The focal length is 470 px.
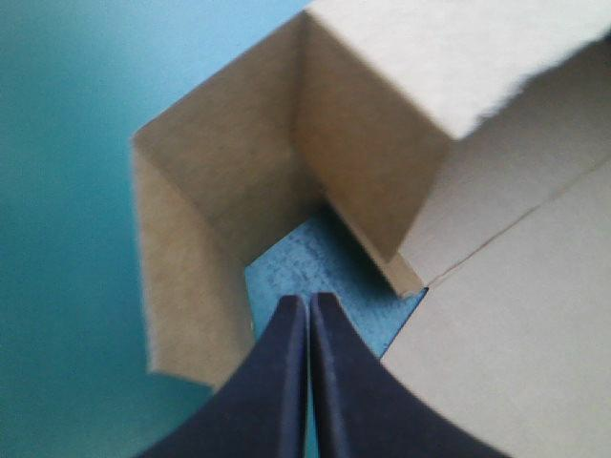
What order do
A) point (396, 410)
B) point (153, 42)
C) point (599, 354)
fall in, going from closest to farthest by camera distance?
1. point (396, 410)
2. point (599, 354)
3. point (153, 42)

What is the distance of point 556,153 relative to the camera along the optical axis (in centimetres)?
39.1

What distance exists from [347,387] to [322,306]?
31mm

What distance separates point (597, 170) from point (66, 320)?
0.431 meters

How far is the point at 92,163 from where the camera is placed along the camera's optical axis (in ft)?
1.288

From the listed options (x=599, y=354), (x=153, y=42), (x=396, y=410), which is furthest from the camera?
(x=153, y=42)

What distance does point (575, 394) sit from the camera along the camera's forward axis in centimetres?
33.9

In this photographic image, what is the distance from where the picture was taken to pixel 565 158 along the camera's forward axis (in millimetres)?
390

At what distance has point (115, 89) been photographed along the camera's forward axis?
0.414 metres

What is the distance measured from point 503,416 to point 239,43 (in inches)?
14.40

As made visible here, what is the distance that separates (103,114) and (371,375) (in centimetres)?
38.8

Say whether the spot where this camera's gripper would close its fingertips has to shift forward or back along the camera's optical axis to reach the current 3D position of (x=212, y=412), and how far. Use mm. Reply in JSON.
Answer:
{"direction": "back", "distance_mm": 50}

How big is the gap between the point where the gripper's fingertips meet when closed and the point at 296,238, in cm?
25.2

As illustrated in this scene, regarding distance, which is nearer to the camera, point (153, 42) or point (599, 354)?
point (599, 354)

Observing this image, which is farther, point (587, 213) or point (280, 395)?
point (587, 213)

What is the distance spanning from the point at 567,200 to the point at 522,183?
0.120 feet

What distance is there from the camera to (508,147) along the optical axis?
0.393 metres

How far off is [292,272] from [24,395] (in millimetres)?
209

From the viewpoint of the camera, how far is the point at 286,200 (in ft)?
1.012

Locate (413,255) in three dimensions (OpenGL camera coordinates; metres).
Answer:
(0.087, -0.039, -0.368)

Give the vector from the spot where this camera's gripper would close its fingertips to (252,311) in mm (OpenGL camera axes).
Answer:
(-39, -49, -236)

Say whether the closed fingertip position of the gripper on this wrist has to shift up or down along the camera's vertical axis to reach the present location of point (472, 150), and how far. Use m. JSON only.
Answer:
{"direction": "up", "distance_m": 0.077}

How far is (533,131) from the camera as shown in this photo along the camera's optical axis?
15.62 inches

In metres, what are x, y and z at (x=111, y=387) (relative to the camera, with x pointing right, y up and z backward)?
(-0.136, -0.130, -0.340)

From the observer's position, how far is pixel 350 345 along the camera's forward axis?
0.294ft

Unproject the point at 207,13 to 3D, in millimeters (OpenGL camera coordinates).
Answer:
(-86, 176, -435)
